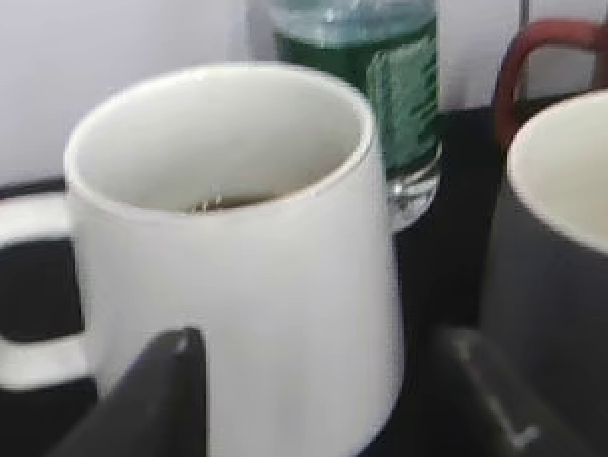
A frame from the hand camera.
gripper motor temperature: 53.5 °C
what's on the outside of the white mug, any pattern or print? no, the side that's showing is plain white with no pattern or print.
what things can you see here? a white mug with dark liquid in it, a dark grey cup, a clear bottle with a green label, something red and curved at the back, and dark gripper fingers at the bottom.
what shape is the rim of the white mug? round, like a circle
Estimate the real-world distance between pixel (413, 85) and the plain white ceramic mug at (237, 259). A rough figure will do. 12 cm
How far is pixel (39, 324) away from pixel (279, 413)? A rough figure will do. 11 cm
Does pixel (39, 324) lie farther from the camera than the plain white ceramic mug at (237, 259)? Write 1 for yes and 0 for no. 1
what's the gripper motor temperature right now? 53.5 °C
